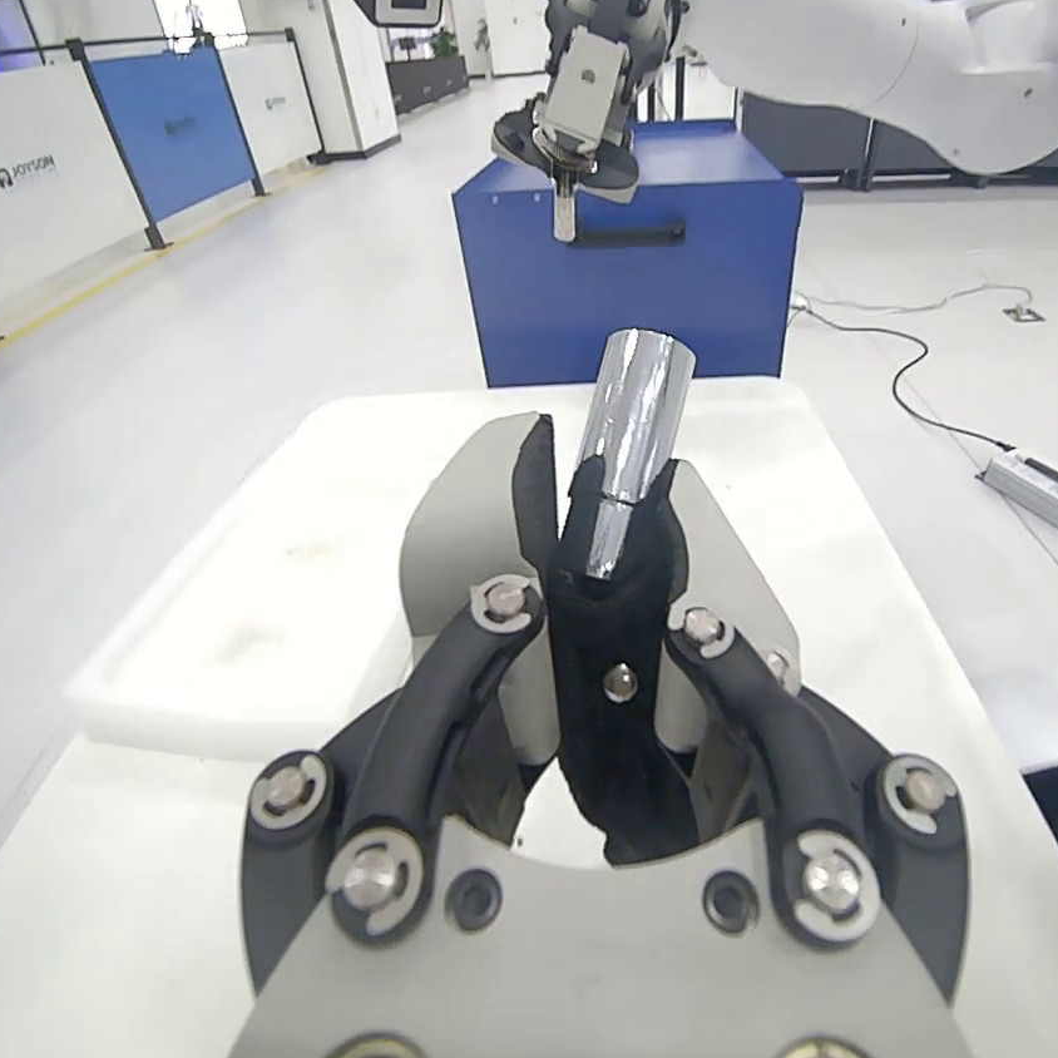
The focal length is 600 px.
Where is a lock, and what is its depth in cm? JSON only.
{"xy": [636, 411], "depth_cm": 12.8}
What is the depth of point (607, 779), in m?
0.109
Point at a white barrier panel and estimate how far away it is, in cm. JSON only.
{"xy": [31, 173], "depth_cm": 284.8}
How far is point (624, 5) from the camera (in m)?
0.225
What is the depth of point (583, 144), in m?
0.212
